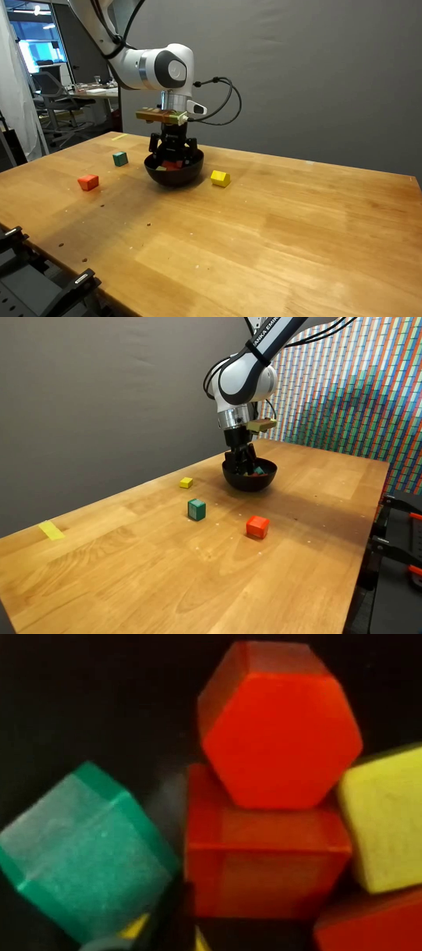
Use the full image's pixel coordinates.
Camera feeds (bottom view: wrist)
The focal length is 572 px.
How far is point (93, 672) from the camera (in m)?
0.132
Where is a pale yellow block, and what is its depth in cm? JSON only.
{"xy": [409, 822], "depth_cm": 14.2}
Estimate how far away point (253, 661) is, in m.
0.129
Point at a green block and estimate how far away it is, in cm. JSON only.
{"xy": [83, 852], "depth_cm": 14.2}
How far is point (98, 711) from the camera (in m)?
0.144
